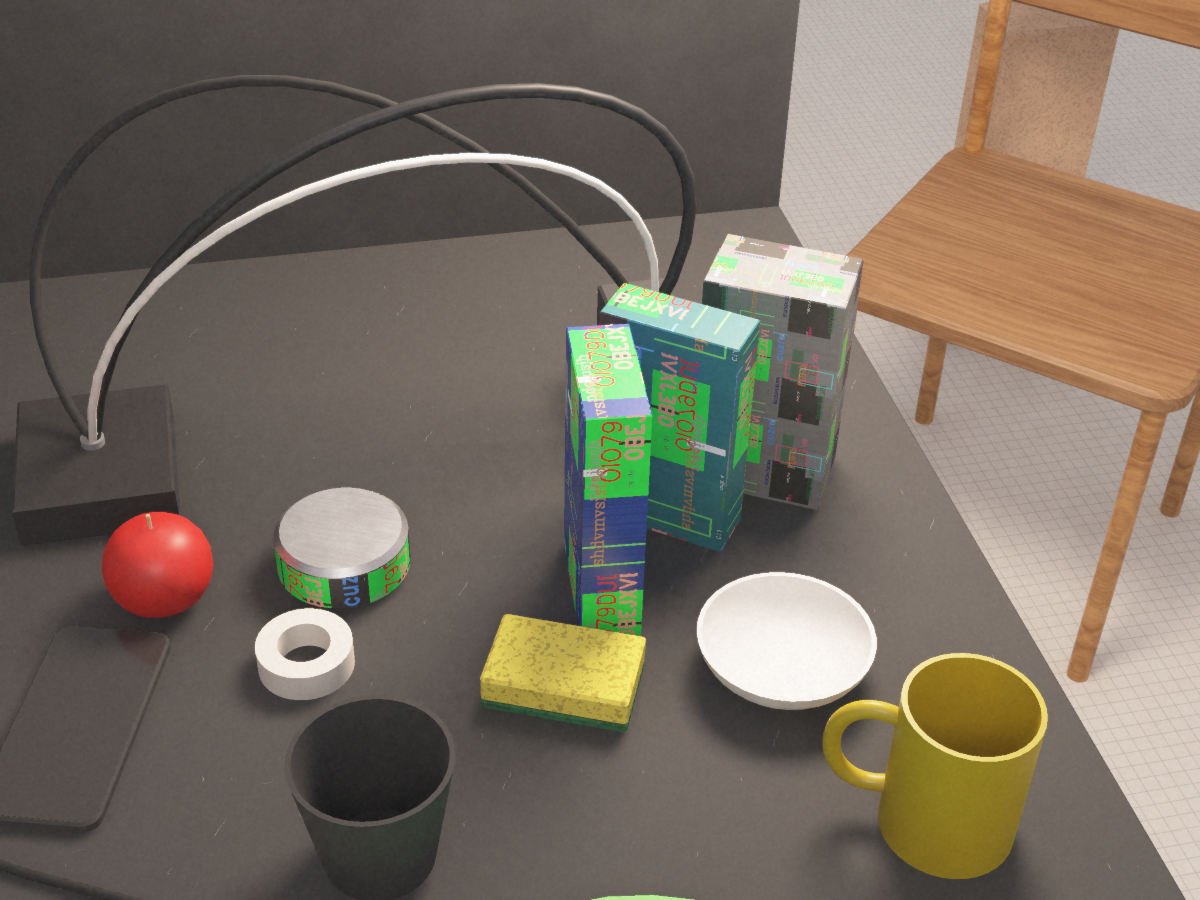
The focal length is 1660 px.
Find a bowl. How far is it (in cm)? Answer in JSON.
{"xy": [786, 640], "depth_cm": 102.3}
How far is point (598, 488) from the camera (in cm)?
94.7
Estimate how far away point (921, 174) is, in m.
3.095
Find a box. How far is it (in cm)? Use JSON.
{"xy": [606, 476], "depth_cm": 94.2}
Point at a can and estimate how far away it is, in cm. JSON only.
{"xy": [342, 548], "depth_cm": 103.3}
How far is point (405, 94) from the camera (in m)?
1.326
